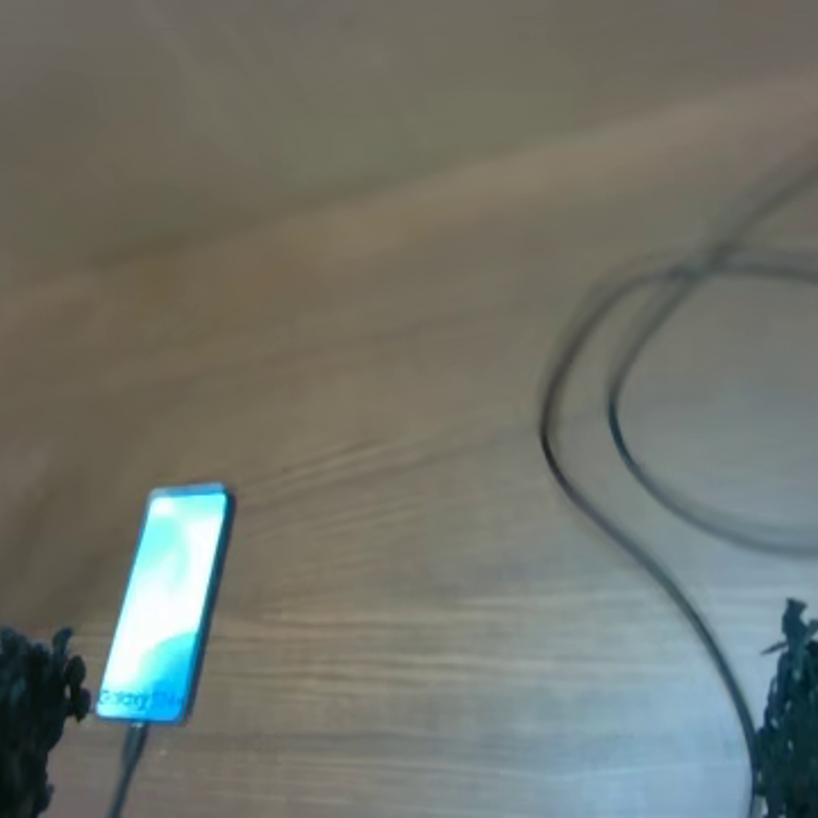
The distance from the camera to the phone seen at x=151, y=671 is 49.3 centimetres.
